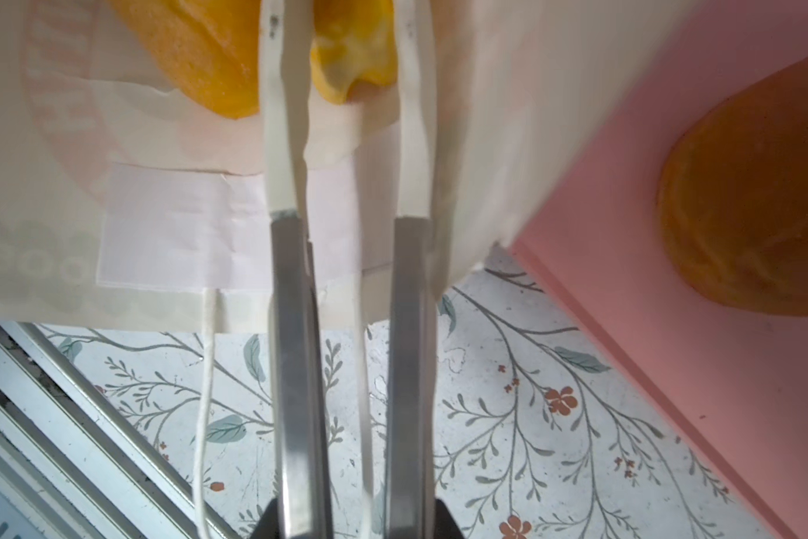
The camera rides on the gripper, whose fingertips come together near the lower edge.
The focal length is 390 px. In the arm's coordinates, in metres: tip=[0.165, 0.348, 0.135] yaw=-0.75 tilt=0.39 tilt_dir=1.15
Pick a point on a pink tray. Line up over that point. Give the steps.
Pink tray: at (796, 398)
Where the gripper would land: (354, 521)
Gap right in the image ≈ 0.198 m
Gap up in the image ≈ -0.004 m
Image right, in the arm's axes = (cos(yaw), sin(yaw)) = (cos(-0.75), sin(-0.75)) = (0.732, -0.682)
Image up, in the arm's axes = (-sin(yaw), cos(yaw)) = (0.682, 0.732)
Move = gap right × image right + gap up × image up = 0.198 × (0.732, -0.682) + (-0.004) × (0.682, 0.732) = (0.142, -0.138) m
New position = tip + move = (0.165, 0.348) + (0.142, -0.138) = (0.307, 0.210) m
Distance to move = √(0.142² + (-0.138)²) = 0.198 m
Already lined up (within 0.02 m)? 0.198 ≥ 0.02, so no
